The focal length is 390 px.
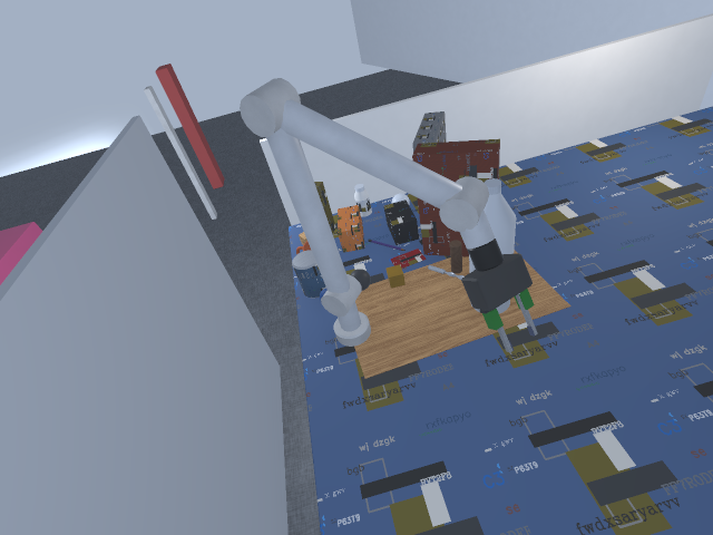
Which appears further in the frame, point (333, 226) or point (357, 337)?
point (333, 226)

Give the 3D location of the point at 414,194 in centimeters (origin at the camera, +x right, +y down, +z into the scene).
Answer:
(9.3, -11.6, 62.8)

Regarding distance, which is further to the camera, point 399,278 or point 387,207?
point 387,207

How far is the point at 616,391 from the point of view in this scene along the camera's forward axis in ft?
2.298

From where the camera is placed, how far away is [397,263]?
3.541ft

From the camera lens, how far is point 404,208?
1.146 metres

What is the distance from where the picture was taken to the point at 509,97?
4.528 ft

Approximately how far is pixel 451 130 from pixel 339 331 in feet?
2.982

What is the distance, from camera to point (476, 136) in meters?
1.447

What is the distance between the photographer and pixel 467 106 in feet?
4.497

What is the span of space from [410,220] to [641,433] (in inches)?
26.95

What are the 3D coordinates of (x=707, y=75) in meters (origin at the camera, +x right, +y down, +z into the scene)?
(1.317, -0.720, 1.474)

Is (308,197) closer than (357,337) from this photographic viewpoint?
Yes

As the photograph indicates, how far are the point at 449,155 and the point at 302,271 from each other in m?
0.439

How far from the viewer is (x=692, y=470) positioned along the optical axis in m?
0.590

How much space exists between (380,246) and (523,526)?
74.3 cm

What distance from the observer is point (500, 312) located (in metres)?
0.879

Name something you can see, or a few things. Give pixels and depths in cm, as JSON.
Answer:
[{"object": "can", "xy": [309, 274], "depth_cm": 98.5}, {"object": "card", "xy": [408, 259], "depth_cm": 108.4}, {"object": "box", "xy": [350, 229], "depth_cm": 111.9}]
